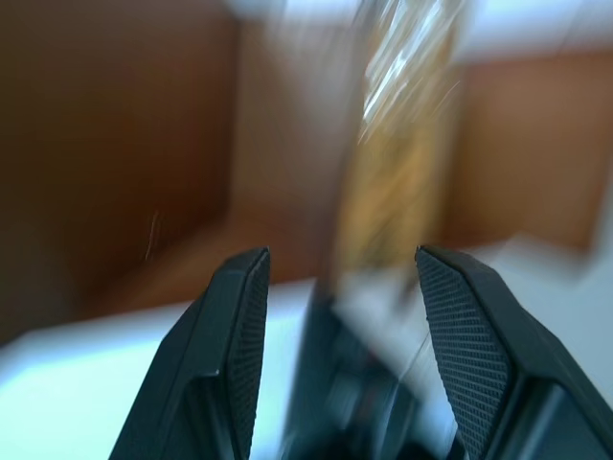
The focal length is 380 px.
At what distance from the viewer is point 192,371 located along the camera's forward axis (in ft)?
0.203

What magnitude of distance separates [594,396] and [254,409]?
0.060 meters

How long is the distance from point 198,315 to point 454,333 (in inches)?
2.09

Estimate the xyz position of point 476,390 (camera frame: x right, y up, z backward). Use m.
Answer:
(0.032, -0.030, -0.071)

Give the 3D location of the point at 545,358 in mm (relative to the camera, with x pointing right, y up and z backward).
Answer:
(39, -21, -61)

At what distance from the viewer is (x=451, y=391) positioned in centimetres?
8.1

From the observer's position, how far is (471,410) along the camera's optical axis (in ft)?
0.237

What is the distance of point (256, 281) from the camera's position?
8.3 centimetres

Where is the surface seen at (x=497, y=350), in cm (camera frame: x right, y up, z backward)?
(3.3, -2.0, -6.4)

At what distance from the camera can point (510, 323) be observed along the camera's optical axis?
6.7 cm

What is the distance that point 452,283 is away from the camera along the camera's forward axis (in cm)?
8.3

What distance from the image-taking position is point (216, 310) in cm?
7.2

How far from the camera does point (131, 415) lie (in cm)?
6.0

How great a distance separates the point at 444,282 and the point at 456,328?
0.012m

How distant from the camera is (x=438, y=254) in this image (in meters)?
0.094

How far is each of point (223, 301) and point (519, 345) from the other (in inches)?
2.11
